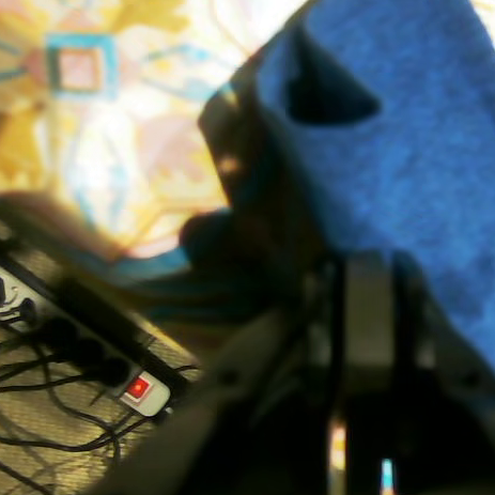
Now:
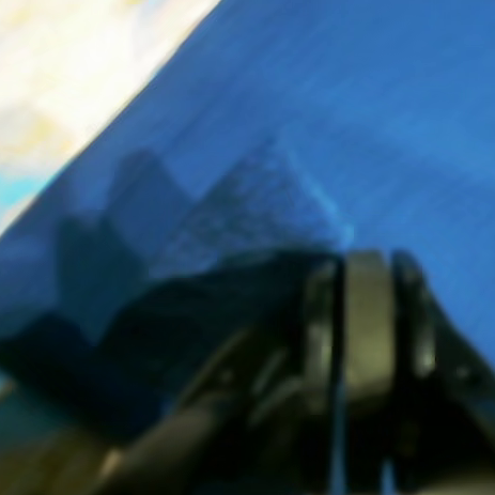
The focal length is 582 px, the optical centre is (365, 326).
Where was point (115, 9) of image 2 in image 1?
out of view
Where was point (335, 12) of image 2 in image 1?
out of view
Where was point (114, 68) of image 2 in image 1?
out of view
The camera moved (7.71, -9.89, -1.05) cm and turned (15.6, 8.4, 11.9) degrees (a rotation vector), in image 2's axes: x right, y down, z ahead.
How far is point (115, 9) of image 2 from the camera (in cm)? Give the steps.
Same point in image 1: out of view, so can't triangulate
Depth ≈ 22.9 cm
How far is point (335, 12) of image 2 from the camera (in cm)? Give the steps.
Same point in image 1: out of view, so can't triangulate
Depth ≈ 30.1 cm
